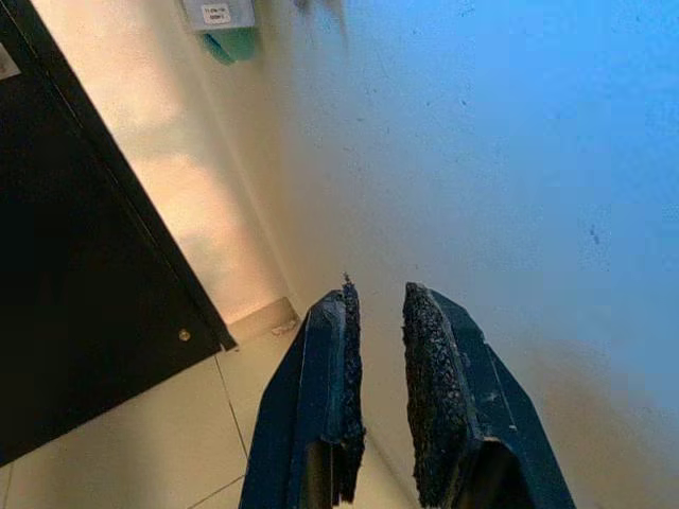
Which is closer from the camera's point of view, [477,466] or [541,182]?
[477,466]

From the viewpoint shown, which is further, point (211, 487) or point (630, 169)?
point (211, 487)

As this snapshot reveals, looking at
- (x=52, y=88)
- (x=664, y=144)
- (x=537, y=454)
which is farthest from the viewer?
(x=52, y=88)

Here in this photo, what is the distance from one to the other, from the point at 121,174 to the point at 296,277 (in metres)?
0.412

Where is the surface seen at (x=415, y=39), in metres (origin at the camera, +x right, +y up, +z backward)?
(0.041, 0.108, -0.219)

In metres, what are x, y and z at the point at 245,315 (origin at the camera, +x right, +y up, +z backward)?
(-0.230, -0.168, -1.082)

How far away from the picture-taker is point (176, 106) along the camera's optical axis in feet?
2.732

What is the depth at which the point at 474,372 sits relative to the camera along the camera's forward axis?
7.7cm

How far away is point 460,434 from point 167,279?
1006mm

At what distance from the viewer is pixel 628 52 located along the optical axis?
124 millimetres

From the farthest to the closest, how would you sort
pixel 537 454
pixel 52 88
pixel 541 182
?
pixel 52 88, pixel 541 182, pixel 537 454

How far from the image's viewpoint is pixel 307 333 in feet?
0.288

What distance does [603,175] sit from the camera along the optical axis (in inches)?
5.90

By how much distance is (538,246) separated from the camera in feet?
0.652

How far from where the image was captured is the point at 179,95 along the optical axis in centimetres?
82.7

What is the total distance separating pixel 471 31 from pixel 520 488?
17.5 centimetres

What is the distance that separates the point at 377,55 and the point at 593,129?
6.05 inches

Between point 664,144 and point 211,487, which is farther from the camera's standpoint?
point 211,487

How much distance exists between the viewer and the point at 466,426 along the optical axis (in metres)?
0.067

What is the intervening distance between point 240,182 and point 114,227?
0.282 meters

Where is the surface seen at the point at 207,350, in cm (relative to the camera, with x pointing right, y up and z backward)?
(-33.4, -26.2, -110.3)

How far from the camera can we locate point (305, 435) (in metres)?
0.068

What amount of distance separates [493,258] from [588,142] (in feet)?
0.316
